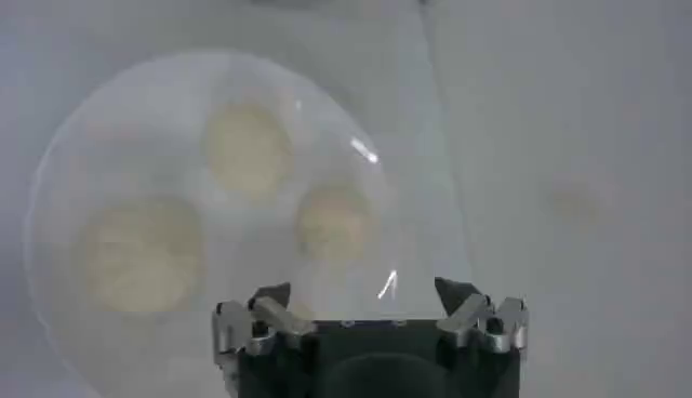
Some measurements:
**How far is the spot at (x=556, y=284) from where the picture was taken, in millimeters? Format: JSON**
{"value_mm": 404}

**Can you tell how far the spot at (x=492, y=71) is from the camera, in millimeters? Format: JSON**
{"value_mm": 463}

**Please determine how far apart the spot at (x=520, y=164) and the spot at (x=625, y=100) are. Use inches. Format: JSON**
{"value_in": 4.7}

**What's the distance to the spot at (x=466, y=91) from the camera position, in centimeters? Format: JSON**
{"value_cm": 49.2}

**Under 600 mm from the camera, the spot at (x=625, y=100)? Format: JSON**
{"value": true}

